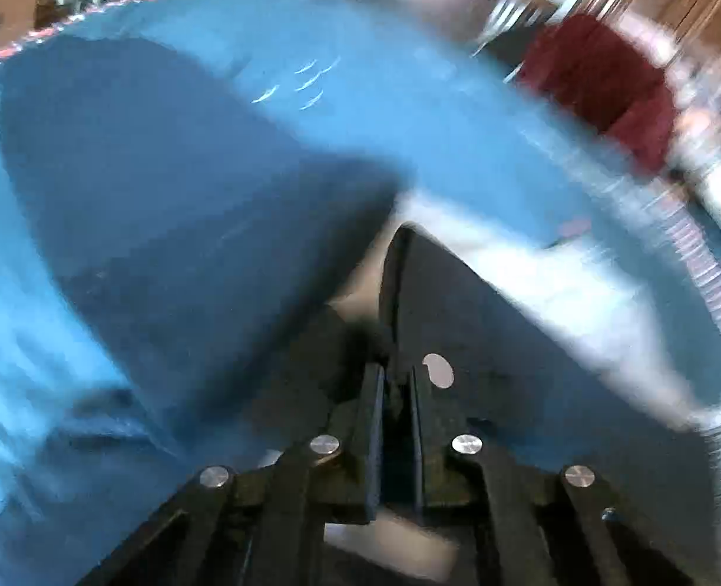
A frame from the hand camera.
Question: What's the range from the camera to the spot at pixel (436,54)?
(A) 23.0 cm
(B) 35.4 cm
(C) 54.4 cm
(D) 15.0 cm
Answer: (C)

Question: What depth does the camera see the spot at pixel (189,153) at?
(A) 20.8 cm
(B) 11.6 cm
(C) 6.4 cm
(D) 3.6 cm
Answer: (A)

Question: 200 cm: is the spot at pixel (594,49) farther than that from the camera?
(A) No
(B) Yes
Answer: (A)

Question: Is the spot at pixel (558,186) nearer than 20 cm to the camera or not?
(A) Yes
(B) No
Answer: (B)

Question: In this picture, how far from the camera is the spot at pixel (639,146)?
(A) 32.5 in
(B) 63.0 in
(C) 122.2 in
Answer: (A)

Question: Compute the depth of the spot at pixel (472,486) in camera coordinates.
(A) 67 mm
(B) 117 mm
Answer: (A)

